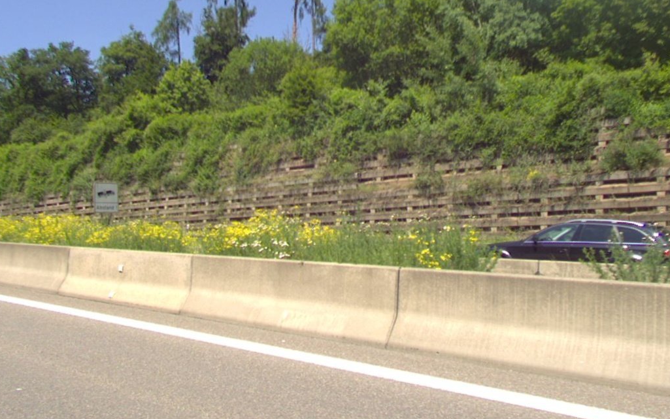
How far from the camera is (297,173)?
132 ft

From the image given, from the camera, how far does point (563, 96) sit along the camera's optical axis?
2968 centimetres

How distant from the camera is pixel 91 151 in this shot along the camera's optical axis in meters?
57.4

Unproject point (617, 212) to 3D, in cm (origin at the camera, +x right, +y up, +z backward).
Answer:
(1177, -13, -2761)

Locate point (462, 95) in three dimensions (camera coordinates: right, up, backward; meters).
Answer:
(6.64, 5.76, -34.15)

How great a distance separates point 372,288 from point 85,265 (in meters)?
5.96

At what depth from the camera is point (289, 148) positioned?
41073 mm

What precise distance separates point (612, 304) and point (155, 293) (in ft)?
20.7

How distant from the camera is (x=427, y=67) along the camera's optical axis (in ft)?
132

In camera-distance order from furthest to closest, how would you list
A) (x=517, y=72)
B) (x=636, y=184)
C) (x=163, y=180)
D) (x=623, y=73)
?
(x=163, y=180)
(x=623, y=73)
(x=517, y=72)
(x=636, y=184)

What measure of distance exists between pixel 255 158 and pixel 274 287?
116 ft

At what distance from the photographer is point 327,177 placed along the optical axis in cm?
3822

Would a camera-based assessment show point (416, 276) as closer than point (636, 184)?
Yes

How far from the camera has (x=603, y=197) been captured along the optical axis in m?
28.0

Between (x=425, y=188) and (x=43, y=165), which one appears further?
(x=43, y=165)

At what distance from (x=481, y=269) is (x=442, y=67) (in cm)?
2932

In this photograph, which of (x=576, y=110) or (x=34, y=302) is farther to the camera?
(x=576, y=110)

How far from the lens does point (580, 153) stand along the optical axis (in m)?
29.1

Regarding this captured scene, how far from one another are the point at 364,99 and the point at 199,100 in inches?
1119

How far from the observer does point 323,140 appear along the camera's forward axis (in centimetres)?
3935

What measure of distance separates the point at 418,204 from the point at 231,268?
26.0m

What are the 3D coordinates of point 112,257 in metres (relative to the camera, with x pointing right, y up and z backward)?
(-3.59, -0.76, -10.42)

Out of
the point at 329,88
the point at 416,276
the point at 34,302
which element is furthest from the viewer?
the point at 329,88
